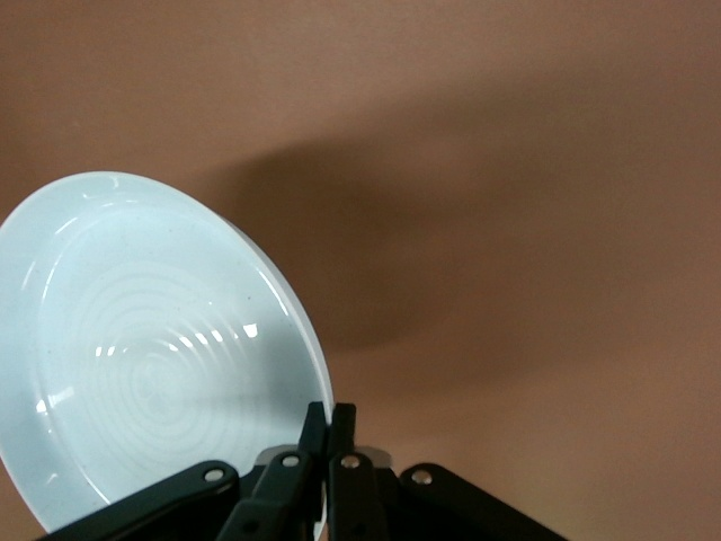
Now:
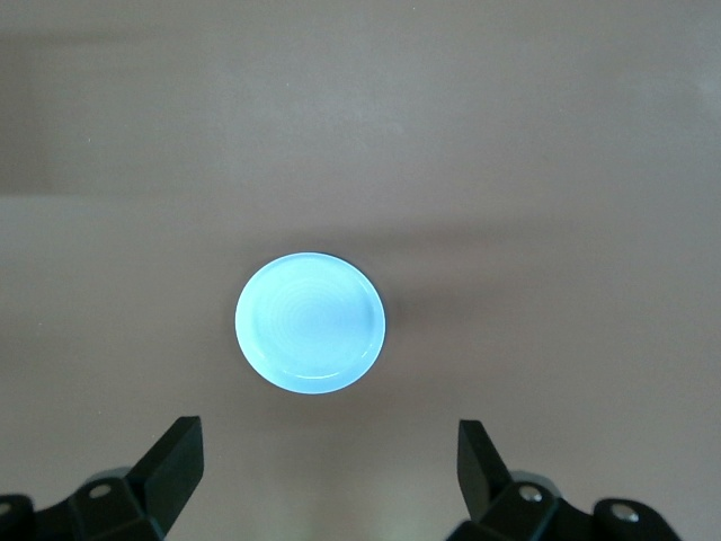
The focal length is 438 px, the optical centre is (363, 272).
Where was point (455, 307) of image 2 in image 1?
[629, 259]
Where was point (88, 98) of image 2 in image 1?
[54, 60]
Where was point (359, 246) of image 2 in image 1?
[482, 198]
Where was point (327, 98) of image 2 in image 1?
out of view
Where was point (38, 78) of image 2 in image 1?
out of view
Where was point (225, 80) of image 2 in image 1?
out of view
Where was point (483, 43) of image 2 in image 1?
out of view
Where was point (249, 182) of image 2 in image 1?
[307, 136]
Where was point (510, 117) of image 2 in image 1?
out of view
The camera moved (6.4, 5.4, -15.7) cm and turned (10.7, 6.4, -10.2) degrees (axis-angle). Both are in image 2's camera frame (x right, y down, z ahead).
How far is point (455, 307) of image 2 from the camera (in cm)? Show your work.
Match in image 1: (629, 259)
Lens distortion: small
Without the rotation = (629, 259) rotated by (-10.7, -6.4, 10.2) degrees = (562, 381)
Shift in x = 562 - 455 = 107 px
Pixels from centre = 562 - 363 = 199 px
Depth = (focal length * move right - pixels from centre * move ahead) / shift = (438 * 6.4 - 199 * (-15.7)) / 107 = (2803.2 - (-3124.3)) / 107 = 5927.5 / 107 = 55.4 cm
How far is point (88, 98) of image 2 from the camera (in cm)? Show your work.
Match in image 1: (54, 60)
Lens distortion: small
Without the rotation = (54, 60) rotated by (-10.7, -6.4, 10.2) degrees = (42, 87)
Shift in x = 42 - 88 = -46 px
Pixels from centre = 42 - 363 = -321 px
Depth = (focal length * move right - pixels from centre * move ahead) / shift = (438 * 6.4 - (-321) * (-15.7)) / (-46) = (2803.2 - 5039.7) / (-46) = -2236.5 / (-46) = 48.6 cm
